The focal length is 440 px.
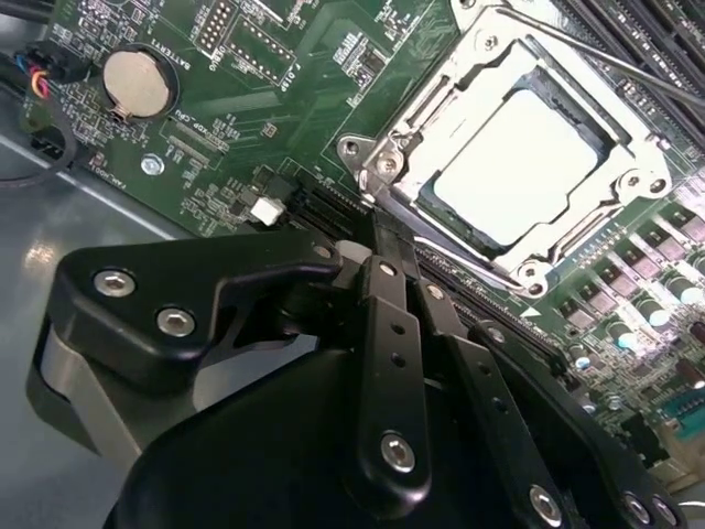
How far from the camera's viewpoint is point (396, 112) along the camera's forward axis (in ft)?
0.470

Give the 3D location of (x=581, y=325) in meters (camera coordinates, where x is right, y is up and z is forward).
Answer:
(0.095, -0.027, 0.179)

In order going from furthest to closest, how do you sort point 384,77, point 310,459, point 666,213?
point 666,213 → point 384,77 → point 310,459

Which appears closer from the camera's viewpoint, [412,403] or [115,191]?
[412,403]

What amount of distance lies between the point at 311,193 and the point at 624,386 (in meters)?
0.176

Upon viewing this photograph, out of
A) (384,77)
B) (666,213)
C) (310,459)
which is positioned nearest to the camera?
(310,459)

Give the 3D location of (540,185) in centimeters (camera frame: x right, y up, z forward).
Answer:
(6.5, 2.6, 14.8)

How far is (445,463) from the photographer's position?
74 mm

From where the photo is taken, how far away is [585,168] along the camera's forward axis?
0.145 meters

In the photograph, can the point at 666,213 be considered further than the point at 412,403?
Yes

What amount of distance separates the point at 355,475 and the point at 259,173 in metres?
0.116

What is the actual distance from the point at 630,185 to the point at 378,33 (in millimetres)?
99

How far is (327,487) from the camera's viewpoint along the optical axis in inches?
2.46

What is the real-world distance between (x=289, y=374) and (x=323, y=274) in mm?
36

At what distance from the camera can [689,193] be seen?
15.6 centimetres

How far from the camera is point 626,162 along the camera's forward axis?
5.67 inches

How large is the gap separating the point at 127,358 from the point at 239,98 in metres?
0.100

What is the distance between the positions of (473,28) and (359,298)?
86 millimetres

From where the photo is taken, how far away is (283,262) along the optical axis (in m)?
0.104

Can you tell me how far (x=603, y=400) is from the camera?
0.213 meters

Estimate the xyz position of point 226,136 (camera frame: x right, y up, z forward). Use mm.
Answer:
(-42, 43, 149)

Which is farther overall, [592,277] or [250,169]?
[592,277]

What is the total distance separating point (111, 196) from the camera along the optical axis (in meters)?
0.156
